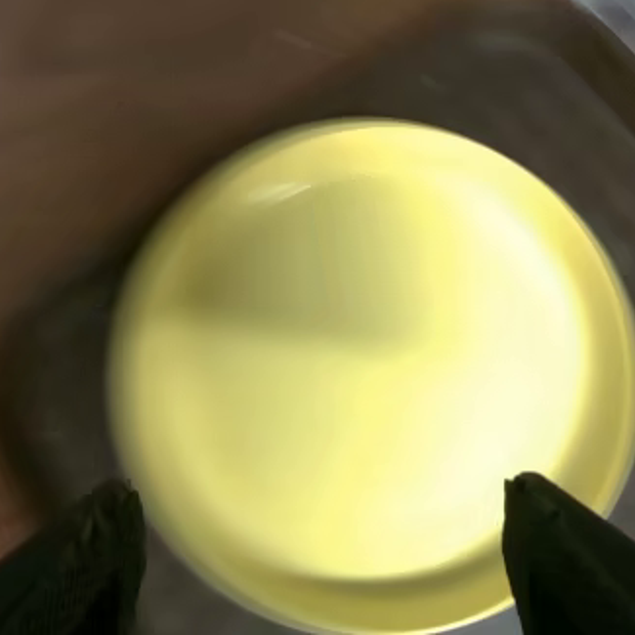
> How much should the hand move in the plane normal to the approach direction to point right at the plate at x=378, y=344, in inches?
right 1.0; down 2.4
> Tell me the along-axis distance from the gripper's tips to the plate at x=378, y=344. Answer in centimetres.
14.6
